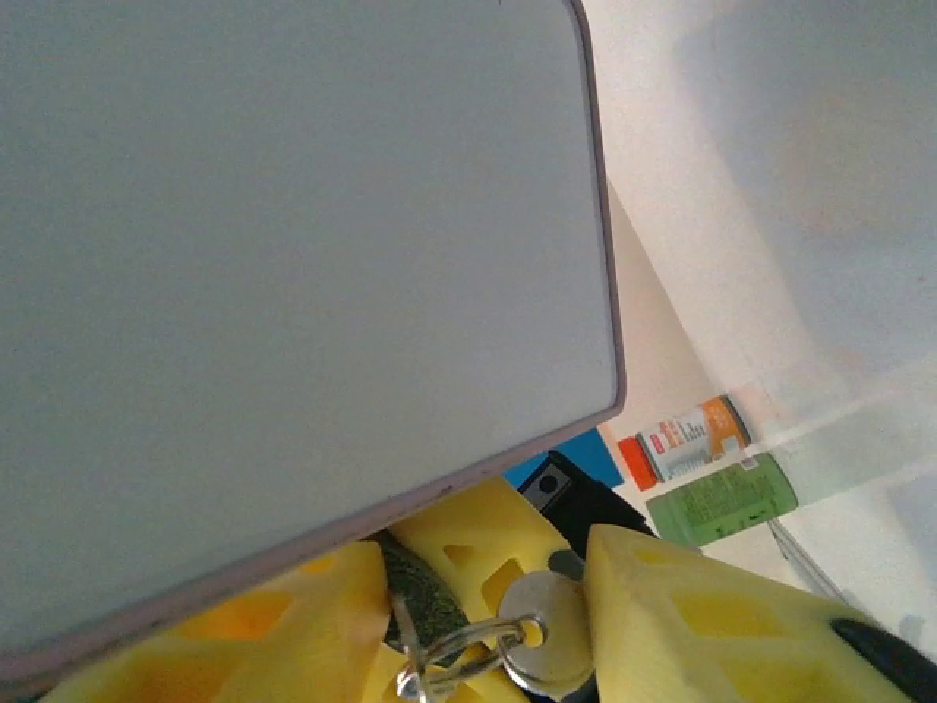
The side of the gripper that the key seen at <545, 653> is on is the right.
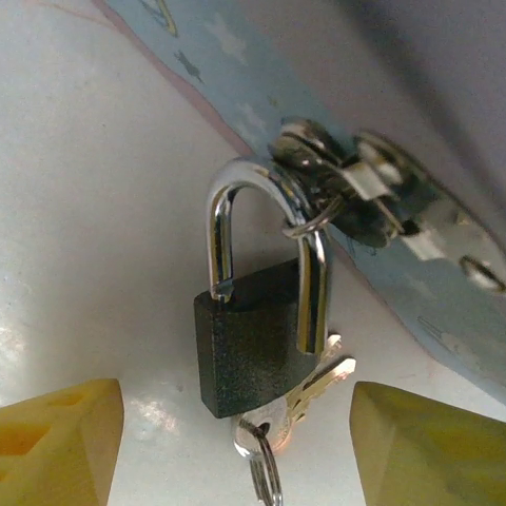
The side of the gripper that the thin silvery key seen at <316, 386> is on is the right.
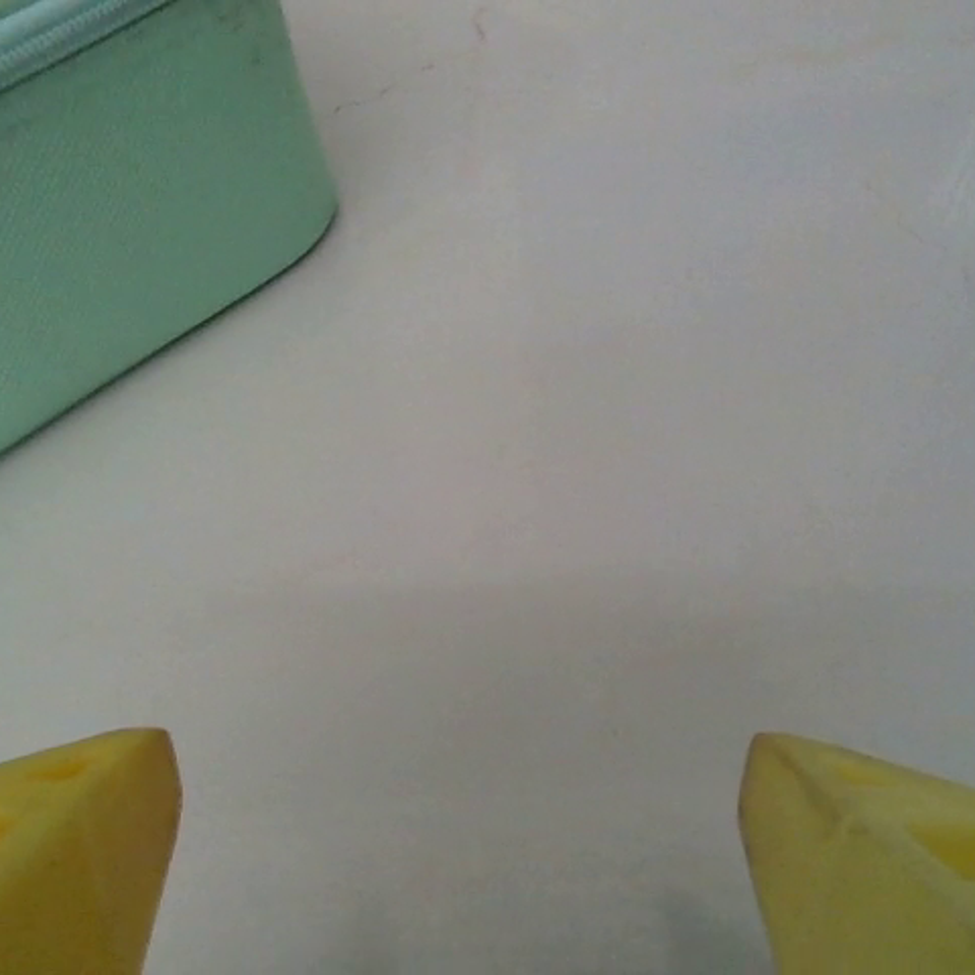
The side of the gripper that the mint green zip case seen at <27, 244> is on is the left.
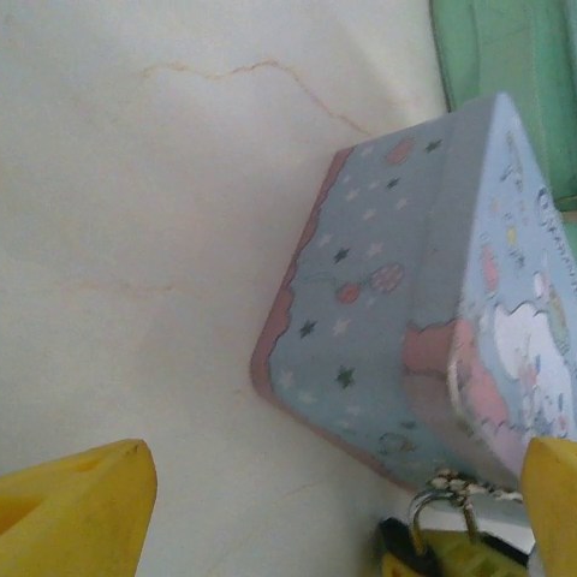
The side of the gripper that the padlock seen at <424, 536> is on is the right.
